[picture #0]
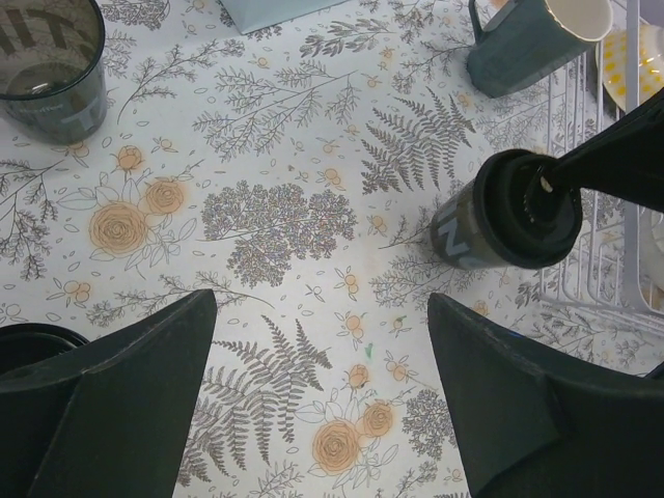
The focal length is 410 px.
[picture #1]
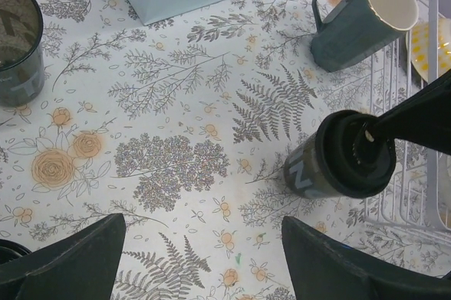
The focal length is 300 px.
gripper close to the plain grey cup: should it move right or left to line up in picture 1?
Right.
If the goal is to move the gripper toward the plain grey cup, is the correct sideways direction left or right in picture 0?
Right.
